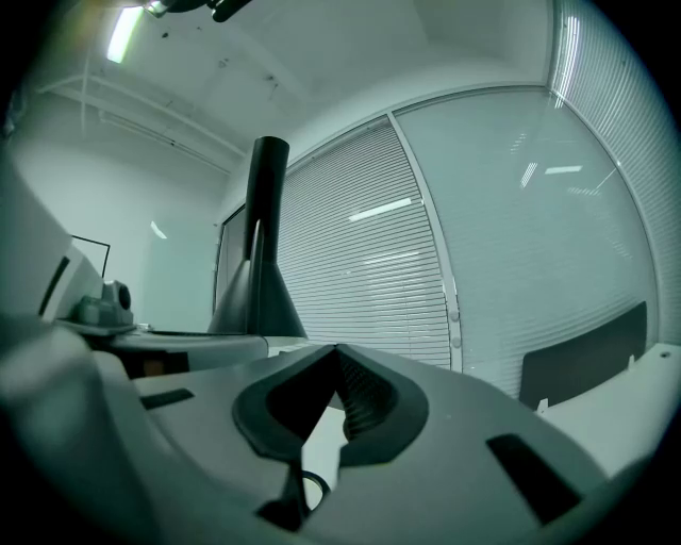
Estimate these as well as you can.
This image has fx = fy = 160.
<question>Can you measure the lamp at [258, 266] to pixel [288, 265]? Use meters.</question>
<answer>0.823</answer>
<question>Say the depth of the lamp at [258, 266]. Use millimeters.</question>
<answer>161</answer>
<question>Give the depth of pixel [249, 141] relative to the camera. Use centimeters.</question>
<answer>177.6</answer>
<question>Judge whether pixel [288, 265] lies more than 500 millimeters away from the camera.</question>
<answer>yes</answer>
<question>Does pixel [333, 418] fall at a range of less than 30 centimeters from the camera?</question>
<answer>no</answer>
